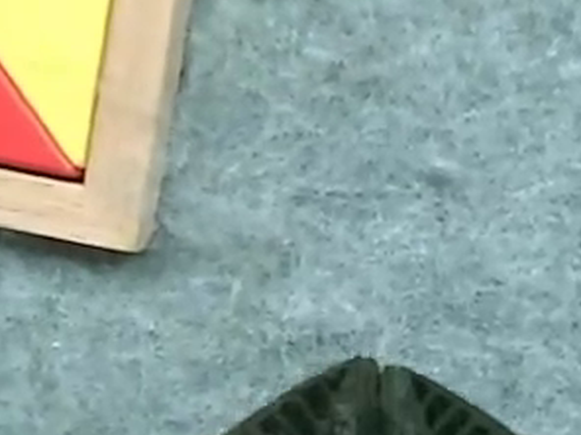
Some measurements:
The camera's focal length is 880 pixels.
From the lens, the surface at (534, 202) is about 154 millimeters away.
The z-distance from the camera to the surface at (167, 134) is 161 millimeters.
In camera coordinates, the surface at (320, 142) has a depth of 158 millimeters.
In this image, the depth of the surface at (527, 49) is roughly 150 millimeters.
